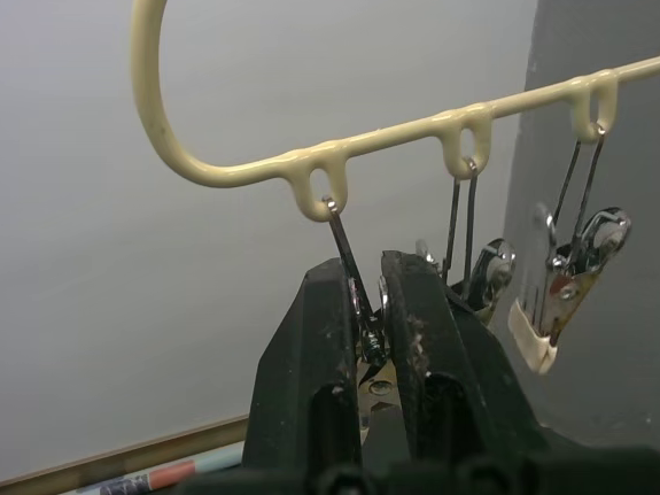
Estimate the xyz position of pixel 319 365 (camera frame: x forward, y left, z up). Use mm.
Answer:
(69, 1, -18)

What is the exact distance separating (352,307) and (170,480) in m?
1.020

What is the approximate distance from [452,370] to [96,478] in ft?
3.617

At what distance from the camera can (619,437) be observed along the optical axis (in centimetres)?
89.9

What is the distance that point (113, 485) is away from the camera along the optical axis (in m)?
0.904

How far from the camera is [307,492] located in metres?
0.049

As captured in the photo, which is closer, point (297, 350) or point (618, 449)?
point (618, 449)

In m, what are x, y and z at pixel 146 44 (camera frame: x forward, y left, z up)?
(0.093, 0.038, 0.042)

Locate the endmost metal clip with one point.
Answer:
[363, 327]

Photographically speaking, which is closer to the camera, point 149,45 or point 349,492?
point 349,492

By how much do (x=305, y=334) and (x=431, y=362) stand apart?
0.81 inches

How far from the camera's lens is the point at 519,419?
6.1cm

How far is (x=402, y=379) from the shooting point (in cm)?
7.3

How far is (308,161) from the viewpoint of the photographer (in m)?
0.114

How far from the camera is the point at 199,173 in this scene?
0.363ft

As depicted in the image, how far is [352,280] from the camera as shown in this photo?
0.096 metres

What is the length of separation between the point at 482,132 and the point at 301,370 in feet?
0.292
